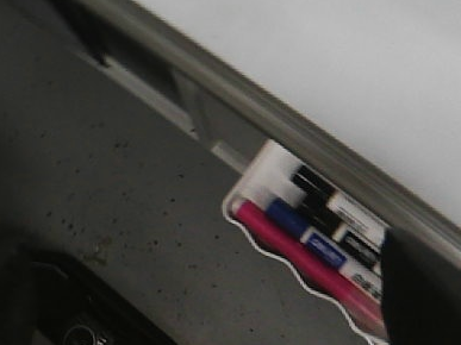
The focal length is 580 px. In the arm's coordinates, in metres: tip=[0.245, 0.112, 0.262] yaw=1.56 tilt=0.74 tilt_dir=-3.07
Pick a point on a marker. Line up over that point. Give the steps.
Marker: pixel (279, 211)
Spot straight below the gripper: (255, 336)
Gap right in the image ≈ 0.028 m
Gap up in the image ≈ 0.074 m
Image right, in the arm's axes = (cos(yaw), sin(yaw)) = (cos(1.56), sin(1.56)) = (0.011, 1.000)
Image up, in the arm's axes = (-sin(yaw), cos(yaw)) = (-1.000, 0.011)
Move = gap right · image right + gap up · image up = 0.028 · (0.011, 1.000) + 0.074 · (-1.000, 0.011) = (-0.074, 0.029) m
Goal = tip + move = (0.245, 0.112) + (-0.074, 0.029) = (0.171, 0.141) m
Distance to move = √((-0.074)² + 0.029²) = 0.079 m
Lined up to begin with (within 0.02 m)? 0.079 ≥ 0.02, so no
